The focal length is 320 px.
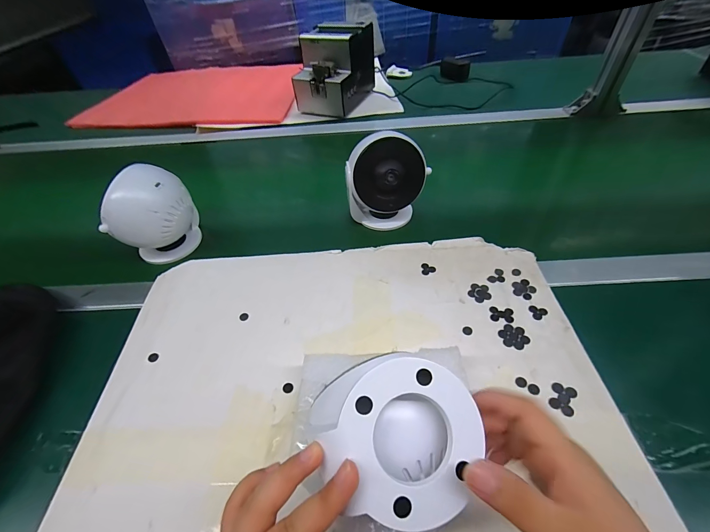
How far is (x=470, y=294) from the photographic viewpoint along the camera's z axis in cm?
38.8

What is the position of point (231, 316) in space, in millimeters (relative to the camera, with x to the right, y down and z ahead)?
(-147, 61, 385)

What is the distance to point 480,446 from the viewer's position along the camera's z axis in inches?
7.41

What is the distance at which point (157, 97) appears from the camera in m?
0.848

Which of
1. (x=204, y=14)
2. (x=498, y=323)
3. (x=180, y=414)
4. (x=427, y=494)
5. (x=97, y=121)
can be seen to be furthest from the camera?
(x=204, y=14)

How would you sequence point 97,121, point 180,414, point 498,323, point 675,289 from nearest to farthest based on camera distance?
point 180,414 < point 498,323 < point 675,289 < point 97,121

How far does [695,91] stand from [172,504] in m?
1.388

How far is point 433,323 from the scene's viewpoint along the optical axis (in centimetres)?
36.5

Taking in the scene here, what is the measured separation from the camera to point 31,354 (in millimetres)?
337

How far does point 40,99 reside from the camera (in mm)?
857

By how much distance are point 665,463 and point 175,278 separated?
536 mm

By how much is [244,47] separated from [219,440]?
3.596 feet

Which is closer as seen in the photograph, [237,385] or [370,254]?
[237,385]

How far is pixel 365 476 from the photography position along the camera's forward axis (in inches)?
6.82

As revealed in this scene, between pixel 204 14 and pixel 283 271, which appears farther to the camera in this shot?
pixel 204 14

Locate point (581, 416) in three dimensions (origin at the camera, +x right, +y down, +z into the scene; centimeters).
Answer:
(20.3, 13.5, 29.1)

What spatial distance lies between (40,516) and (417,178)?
0.507 m

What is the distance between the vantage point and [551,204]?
2.822ft

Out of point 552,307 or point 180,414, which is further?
point 552,307

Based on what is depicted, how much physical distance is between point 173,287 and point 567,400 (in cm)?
45.7

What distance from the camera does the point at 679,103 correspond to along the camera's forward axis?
29.12 inches

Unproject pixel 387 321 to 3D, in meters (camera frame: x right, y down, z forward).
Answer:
(0.038, 0.063, 0.371)

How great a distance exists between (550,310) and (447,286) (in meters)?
0.114
